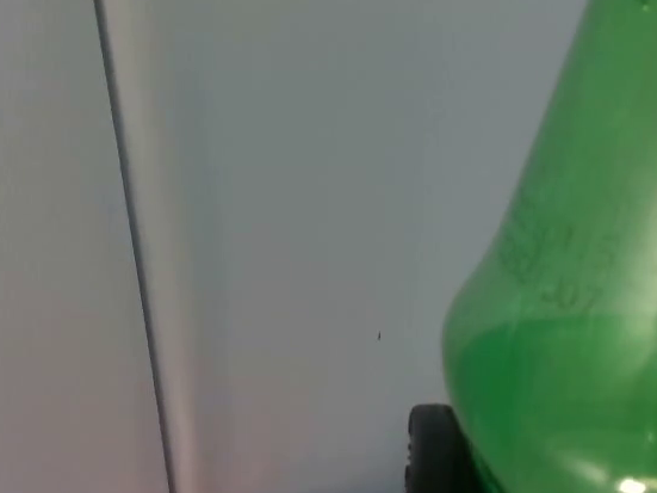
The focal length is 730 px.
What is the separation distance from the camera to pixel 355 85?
0.30 metres

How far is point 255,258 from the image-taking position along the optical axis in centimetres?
29.2

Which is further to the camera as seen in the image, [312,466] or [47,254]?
[312,466]

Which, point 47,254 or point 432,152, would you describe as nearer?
point 47,254

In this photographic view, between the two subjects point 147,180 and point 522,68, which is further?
point 522,68

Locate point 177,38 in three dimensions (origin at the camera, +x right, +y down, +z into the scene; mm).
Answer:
(-51, -70, 247)

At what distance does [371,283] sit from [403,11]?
11.8cm

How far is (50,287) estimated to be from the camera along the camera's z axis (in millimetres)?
243

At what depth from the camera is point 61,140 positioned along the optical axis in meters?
0.23

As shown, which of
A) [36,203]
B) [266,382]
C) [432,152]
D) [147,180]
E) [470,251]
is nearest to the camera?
[36,203]

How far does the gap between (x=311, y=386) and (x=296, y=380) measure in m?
0.01

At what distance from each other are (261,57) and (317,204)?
6.5cm

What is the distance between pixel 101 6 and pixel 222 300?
0.380 ft

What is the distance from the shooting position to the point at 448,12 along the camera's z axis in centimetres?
31.4

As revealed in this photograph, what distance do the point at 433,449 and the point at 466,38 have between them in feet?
0.85

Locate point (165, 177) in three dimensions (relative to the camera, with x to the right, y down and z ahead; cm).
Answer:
(-5.8, -2.4, 25.8)

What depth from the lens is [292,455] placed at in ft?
1.10

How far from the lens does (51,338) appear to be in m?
0.25

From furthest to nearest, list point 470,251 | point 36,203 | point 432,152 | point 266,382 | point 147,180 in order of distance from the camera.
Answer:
point 470,251 > point 432,152 > point 266,382 > point 147,180 > point 36,203

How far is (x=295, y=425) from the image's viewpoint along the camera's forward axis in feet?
1.08

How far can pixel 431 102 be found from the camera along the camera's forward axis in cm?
32.4

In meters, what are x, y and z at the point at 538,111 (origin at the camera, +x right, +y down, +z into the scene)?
(0.103, -0.066, 0.366)

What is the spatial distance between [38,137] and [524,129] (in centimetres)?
23.3
